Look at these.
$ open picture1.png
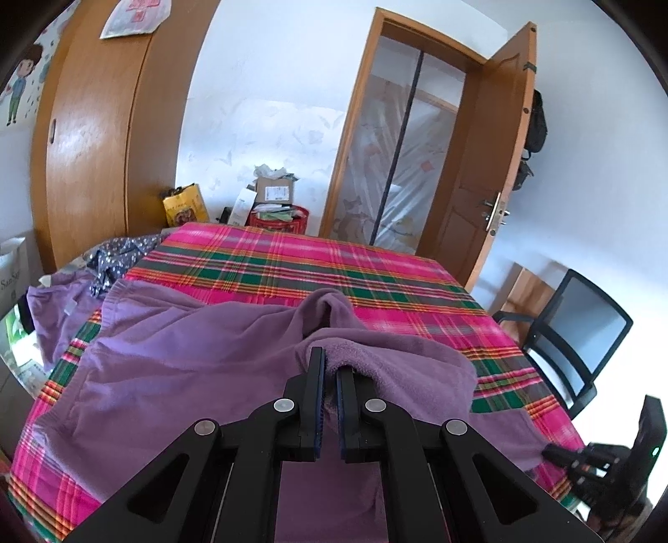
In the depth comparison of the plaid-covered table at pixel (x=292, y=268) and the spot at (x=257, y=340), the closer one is the spot at (x=257, y=340).
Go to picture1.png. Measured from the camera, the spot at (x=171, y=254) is 44.4 cm away.
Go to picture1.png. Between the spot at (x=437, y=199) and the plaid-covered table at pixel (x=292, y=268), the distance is 167.3 cm.
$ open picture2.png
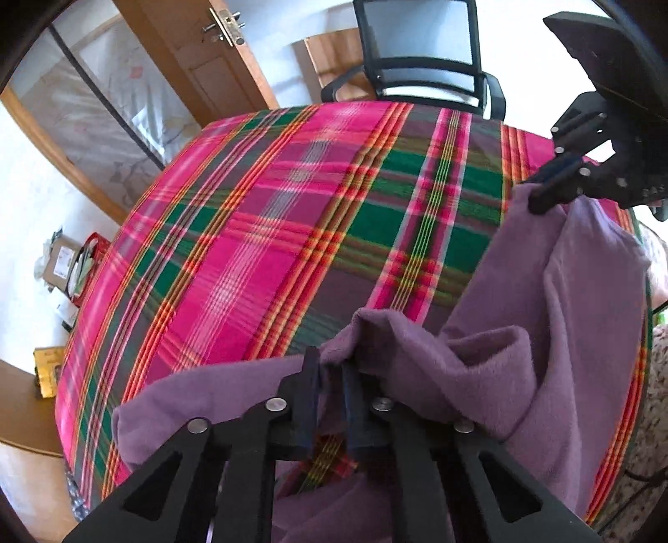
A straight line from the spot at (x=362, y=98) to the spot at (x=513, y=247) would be 117.5 cm long.
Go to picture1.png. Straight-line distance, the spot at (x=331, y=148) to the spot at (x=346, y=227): 67.4 cm.
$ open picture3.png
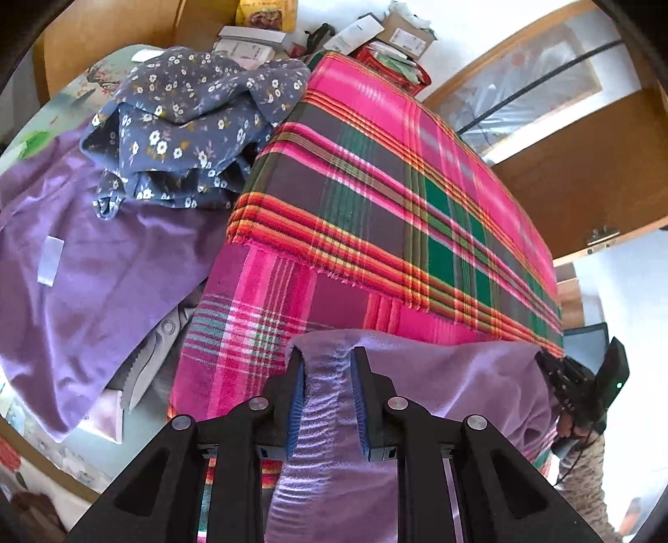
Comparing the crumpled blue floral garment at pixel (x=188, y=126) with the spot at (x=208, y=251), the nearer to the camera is the crumpled blue floral garment at pixel (x=188, y=126).
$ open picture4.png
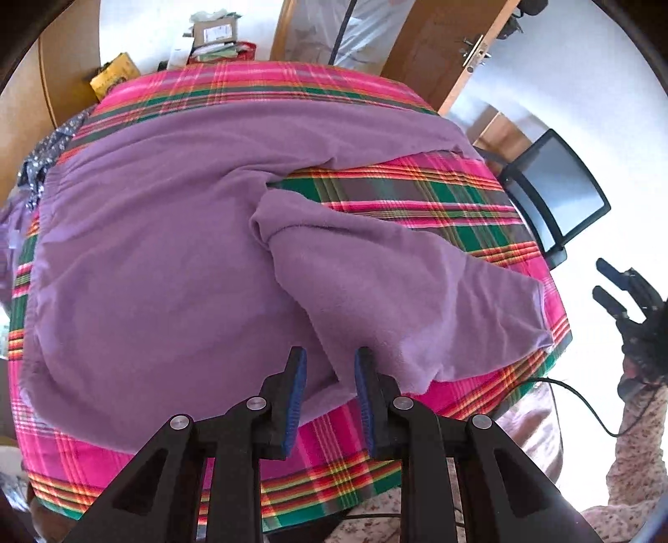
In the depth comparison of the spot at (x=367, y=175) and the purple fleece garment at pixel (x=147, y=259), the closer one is the purple fleece garment at pixel (x=147, y=259).
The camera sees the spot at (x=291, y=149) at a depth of 25.1 cm.
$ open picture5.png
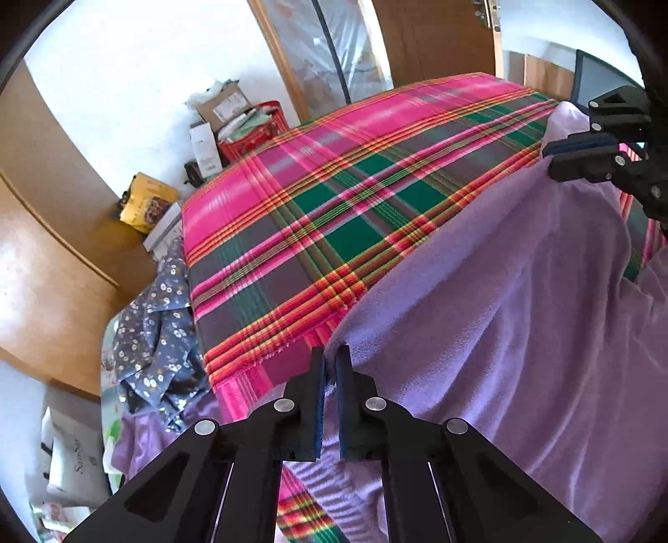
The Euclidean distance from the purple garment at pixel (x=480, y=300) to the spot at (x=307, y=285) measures 12.6 cm.
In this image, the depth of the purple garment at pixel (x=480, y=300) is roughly 14.0 cm.
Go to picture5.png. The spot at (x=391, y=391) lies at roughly 12.9 cm from the camera.
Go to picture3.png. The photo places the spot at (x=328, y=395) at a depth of 11.9 cm.
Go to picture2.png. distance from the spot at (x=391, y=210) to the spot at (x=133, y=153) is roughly 167.0 cm
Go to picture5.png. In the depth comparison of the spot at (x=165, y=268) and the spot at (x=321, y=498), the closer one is the spot at (x=321, y=498).
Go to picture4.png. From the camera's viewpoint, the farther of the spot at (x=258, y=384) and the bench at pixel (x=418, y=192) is the bench at pixel (x=418, y=192).
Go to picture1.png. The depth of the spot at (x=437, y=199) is 178.7 cm.
